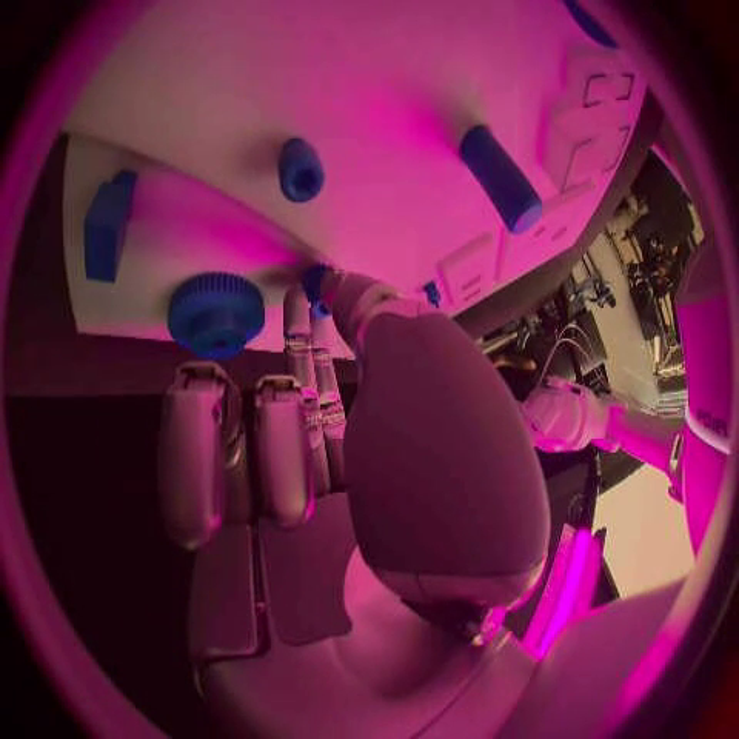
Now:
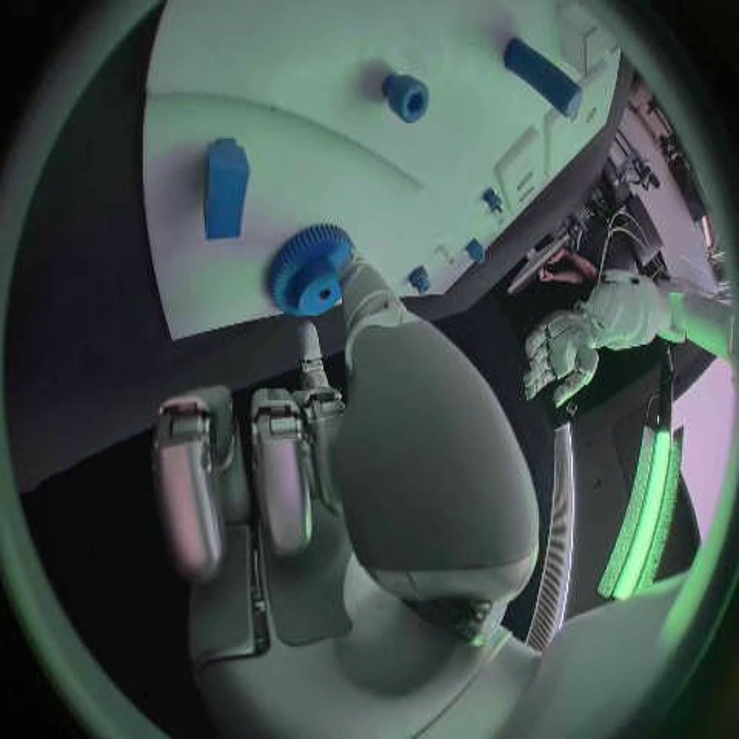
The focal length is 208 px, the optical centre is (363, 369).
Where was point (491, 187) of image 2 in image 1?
[433, 280]
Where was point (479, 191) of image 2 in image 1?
[419, 282]
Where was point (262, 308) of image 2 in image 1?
[162, 333]
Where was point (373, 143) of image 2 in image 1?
[274, 208]
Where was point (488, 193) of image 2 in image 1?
[429, 285]
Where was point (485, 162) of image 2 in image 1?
[426, 254]
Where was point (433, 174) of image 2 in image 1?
[356, 253]
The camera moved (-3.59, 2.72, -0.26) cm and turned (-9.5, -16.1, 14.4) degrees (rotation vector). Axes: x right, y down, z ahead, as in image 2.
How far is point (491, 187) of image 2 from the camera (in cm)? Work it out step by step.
Same point in image 1: (433, 280)
Lens distortion: too large to triangulate
Estimated depth ≈ 15.1 cm
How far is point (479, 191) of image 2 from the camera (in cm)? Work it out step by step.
Same point in image 1: (419, 282)
Lens distortion: too large to triangulate
Estimated depth ≈ 15.1 cm
